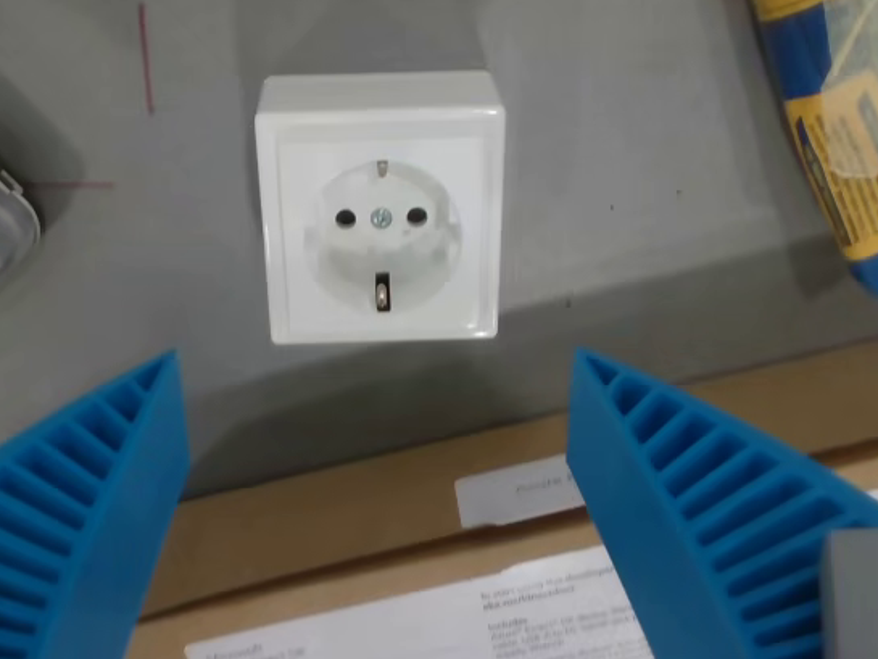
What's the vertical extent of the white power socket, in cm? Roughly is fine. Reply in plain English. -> As it sits, the white power socket is 5 cm tall.
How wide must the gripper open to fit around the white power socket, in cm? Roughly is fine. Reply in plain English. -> The physical width of the white power socket comes out to 6 cm.
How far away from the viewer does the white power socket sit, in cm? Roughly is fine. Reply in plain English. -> The white power socket sits 25 cm from the camera.
